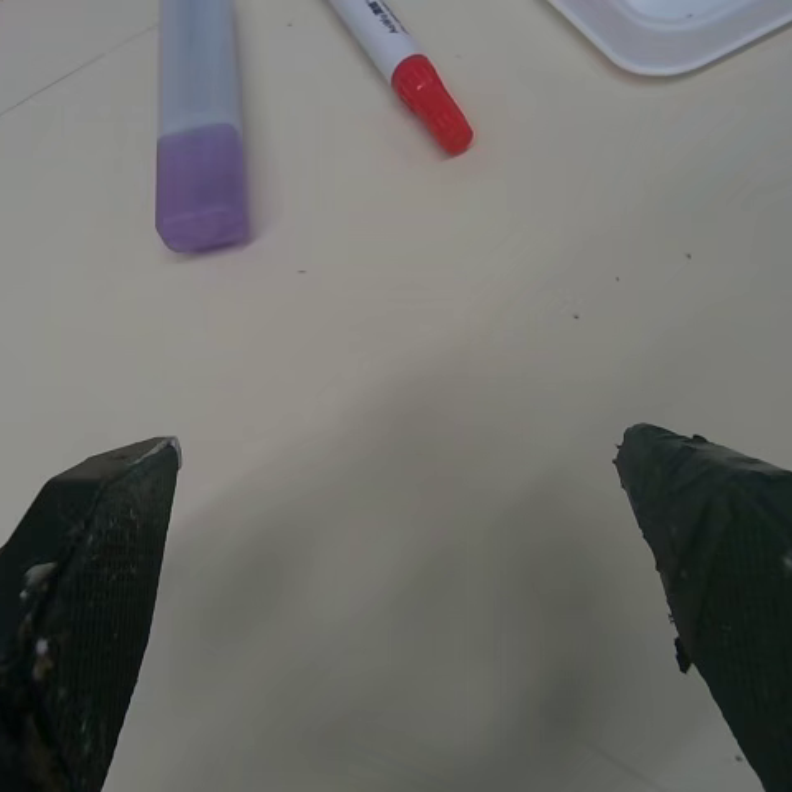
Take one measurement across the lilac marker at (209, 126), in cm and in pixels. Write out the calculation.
True size ≈ 2.6 cm
Edges: (160, 126), (241, 126)
Apparent size = 241 - 160 = 81 px
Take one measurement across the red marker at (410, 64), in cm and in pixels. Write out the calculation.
True size ≈ 1.2 cm
Edges: (389, 81), (422, 56)
Apparent size = sqrt((422 - 389)^2 + (81 - 56)^2) = 41 px
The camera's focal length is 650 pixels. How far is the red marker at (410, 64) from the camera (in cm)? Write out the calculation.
Distance = focal length * true size / apparent size = 650 * 1.2 / 41 = 19.0 cm
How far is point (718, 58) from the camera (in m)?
0.19
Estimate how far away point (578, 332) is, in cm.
16.3
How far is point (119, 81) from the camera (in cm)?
24.2
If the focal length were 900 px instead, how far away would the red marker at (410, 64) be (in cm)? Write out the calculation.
Distance = focal length * true size / apparent size = 900 * 1.2 / 41 = 26.3 cm
